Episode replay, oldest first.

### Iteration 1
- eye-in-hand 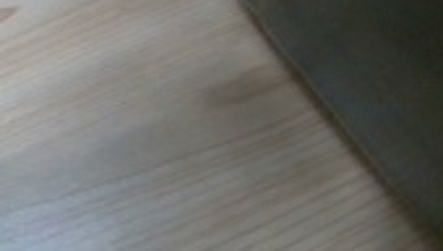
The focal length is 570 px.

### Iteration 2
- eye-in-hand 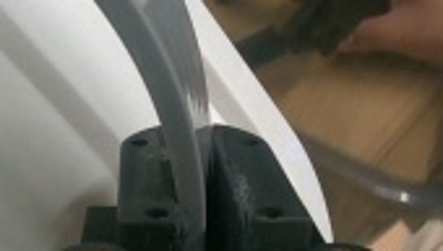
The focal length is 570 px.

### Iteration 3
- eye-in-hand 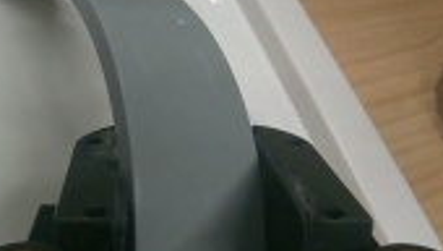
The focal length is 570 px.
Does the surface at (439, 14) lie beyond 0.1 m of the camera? yes
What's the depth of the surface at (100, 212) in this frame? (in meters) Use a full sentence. By my estimate, the surface at (100, 212) is 0.077 m from the camera.
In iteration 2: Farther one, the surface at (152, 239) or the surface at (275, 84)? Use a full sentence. Of the surface at (152, 239) and the surface at (275, 84), the one sitting further away is the surface at (275, 84).
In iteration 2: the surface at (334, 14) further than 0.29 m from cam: yes
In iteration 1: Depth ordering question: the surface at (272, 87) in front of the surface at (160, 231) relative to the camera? no
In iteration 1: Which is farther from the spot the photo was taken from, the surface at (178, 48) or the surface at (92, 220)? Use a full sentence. Looking at the surface at (178, 48) and the surface at (92, 220), the one further back is the surface at (178, 48).
